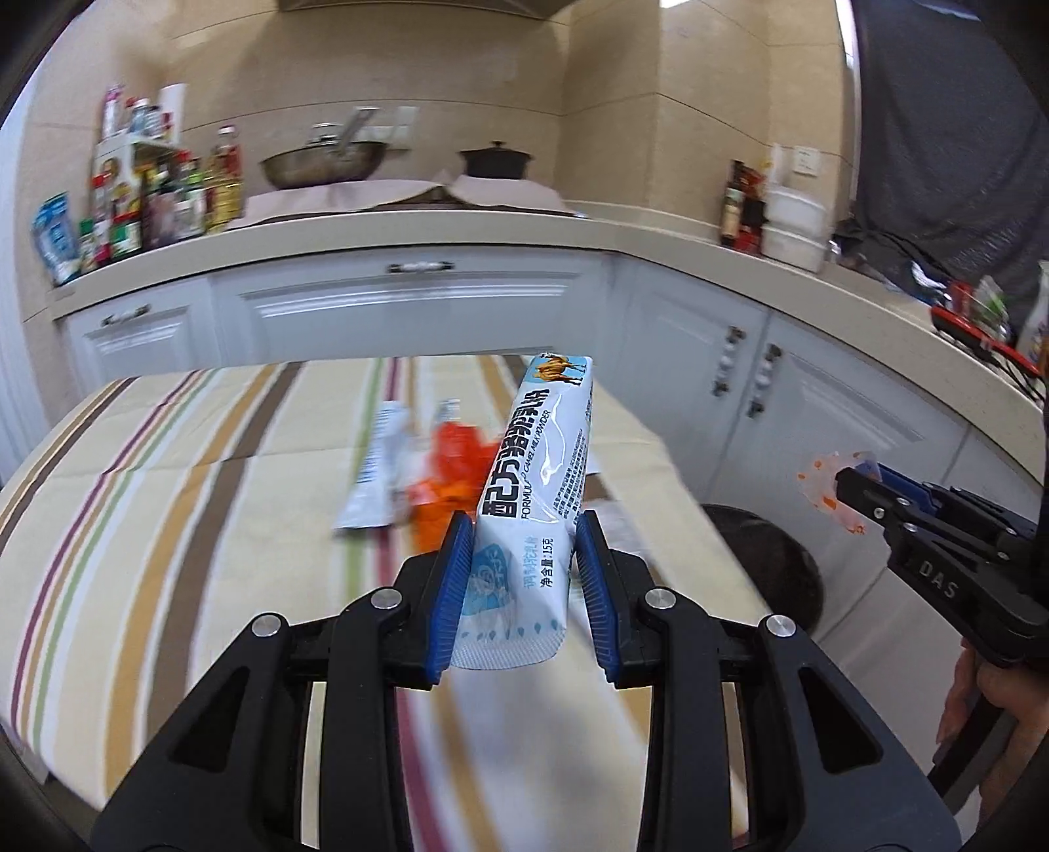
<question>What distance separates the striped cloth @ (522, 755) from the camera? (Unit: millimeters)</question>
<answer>133</answer>
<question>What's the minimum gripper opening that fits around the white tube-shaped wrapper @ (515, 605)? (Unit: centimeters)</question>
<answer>3</answer>
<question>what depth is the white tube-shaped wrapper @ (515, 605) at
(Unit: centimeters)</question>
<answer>10</answer>
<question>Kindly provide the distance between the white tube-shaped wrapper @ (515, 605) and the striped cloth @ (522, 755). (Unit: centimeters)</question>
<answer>10</answer>
